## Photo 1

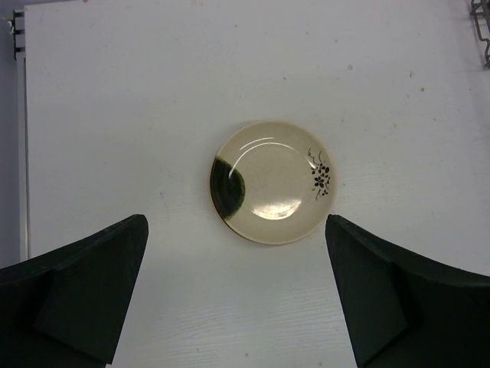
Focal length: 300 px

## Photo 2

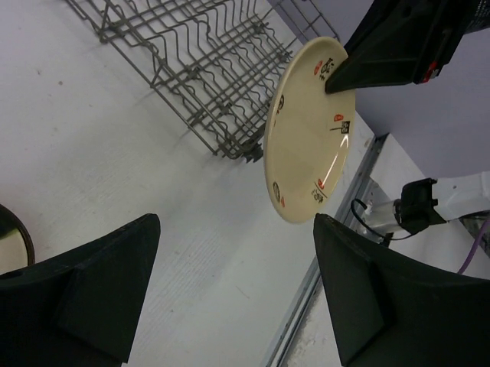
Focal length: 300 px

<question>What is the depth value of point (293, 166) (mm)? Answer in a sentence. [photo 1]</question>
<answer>Relative to the camera, point (293, 166) sits at a depth of 382 millimeters.</answer>
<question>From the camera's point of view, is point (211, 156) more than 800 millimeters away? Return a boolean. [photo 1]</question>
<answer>false</answer>
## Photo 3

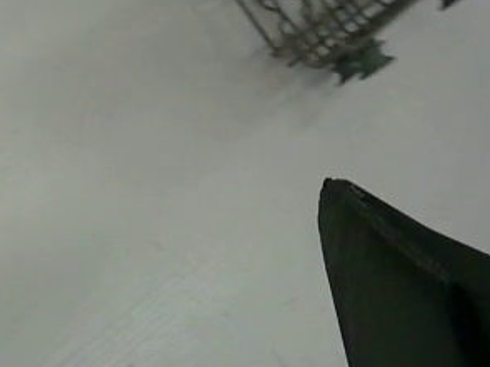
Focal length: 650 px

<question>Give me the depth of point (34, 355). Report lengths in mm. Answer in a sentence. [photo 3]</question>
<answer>The z-distance from the camera to point (34, 355) is 385 millimeters.</answer>
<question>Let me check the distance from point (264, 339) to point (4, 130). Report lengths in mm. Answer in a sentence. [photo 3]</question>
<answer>The vector from point (264, 339) to point (4, 130) has a length of 227 millimeters.</answer>
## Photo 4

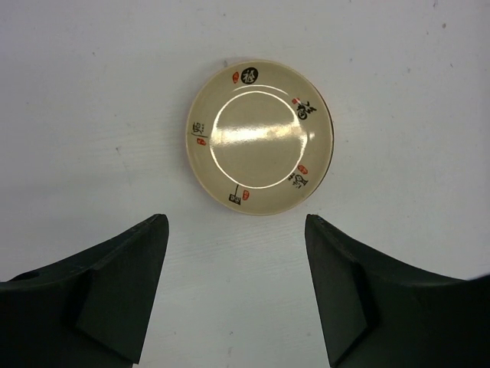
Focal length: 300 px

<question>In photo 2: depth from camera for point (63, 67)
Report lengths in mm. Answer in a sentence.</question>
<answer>Measured from the camera, point (63, 67) is 413 millimeters away.</answer>
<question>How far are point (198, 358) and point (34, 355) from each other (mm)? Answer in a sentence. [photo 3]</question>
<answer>The direct distance between point (198, 358) and point (34, 355) works out to 109 millimeters.</answer>
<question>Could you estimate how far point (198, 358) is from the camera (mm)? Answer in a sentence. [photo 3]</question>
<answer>By my estimate, point (198, 358) is 439 millimeters from the camera.</answer>
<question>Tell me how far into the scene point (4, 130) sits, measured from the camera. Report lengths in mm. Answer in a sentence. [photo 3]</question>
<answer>The z-distance from the camera to point (4, 130) is 399 millimeters.</answer>
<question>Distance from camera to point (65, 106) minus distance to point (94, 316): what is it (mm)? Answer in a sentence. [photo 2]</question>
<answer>The difference in camera distance, point (65, 106) minus point (94, 316), is 313 millimeters.</answer>
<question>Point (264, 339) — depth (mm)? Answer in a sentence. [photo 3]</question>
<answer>The distance between the lens and point (264, 339) is 467 millimeters.</answer>
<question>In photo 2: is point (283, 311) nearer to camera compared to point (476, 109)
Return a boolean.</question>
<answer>true</answer>
